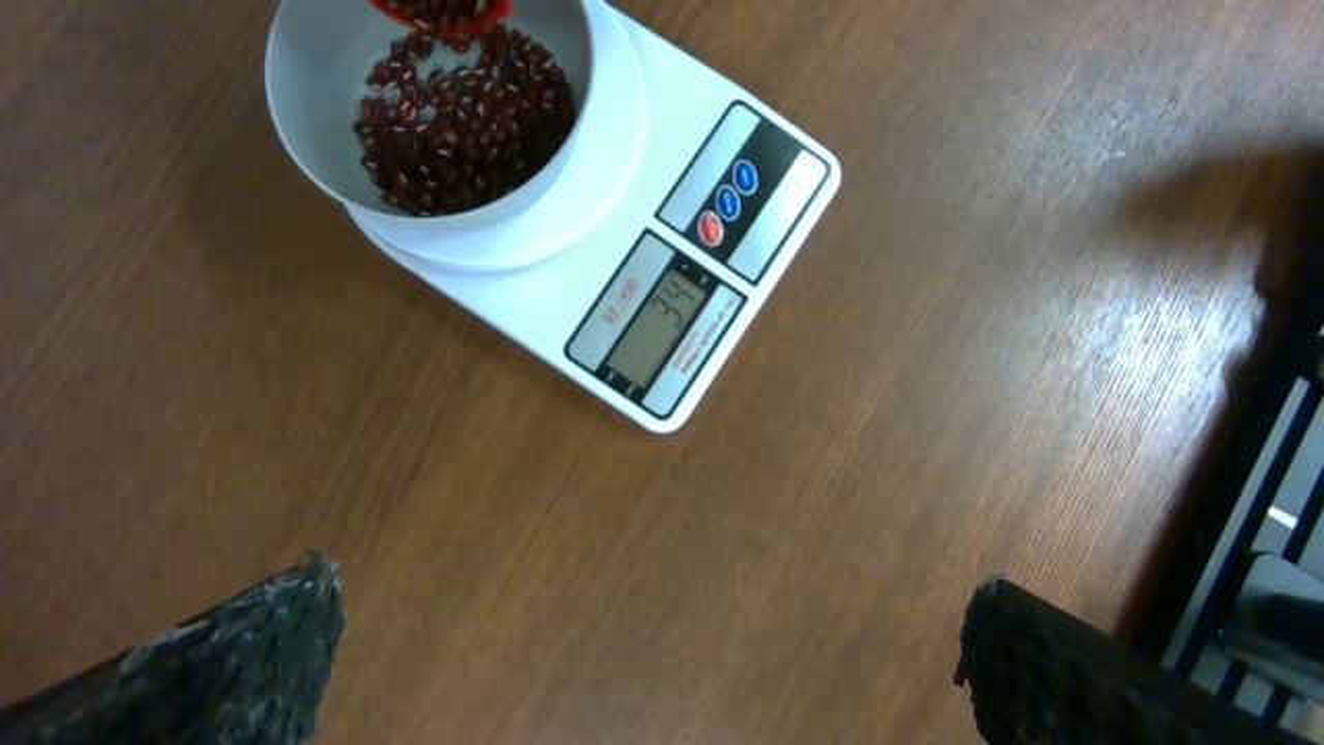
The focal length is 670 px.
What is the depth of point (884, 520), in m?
0.309
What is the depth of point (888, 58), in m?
0.333
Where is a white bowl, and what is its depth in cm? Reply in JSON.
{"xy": [334, 34], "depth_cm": 26.5}
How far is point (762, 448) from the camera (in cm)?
31.2
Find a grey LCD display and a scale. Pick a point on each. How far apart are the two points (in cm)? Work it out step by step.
Grey LCD display: at (677, 299), depth ≈ 30.1 cm
Scale: at (623, 278), depth ≈ 29.9 cm
Offset in the image plane ≈ 2.5 cm
Depth offset = 30.1 − 29.9 = 0.2 cm
Straight-line distance = √(offset in the image plane² + depth offset²) = √(2.5² + 0.2²) = 2.5 cm
